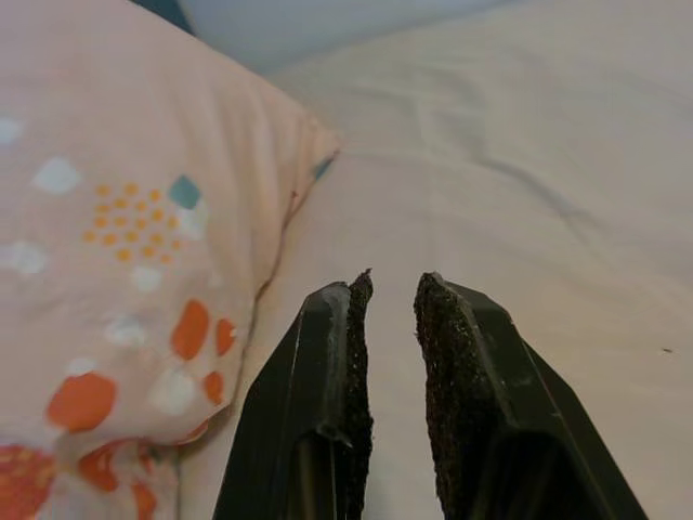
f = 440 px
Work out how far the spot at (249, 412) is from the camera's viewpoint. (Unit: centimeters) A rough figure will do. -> 7 centimetres
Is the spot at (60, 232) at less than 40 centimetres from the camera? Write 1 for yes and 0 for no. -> 1
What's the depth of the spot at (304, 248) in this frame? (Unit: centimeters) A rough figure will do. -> 39 centimetres
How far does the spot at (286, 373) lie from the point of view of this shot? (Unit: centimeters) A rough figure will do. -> 7 centimetres
